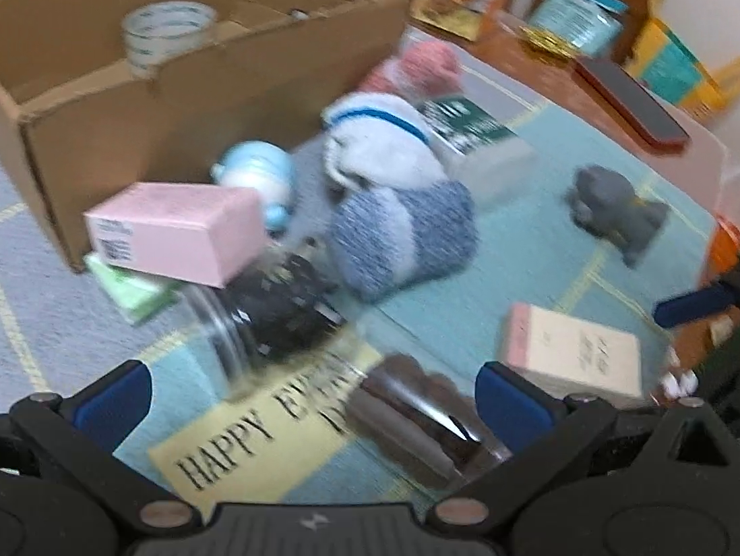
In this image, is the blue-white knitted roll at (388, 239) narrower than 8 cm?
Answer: Yep
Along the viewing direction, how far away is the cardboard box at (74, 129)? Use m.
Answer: 0.205 m
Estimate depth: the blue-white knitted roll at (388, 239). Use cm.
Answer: 23.9 cm
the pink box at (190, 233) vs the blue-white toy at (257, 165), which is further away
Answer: The blue-white toy
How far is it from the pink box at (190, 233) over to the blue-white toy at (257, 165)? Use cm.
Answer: 8.9 cm
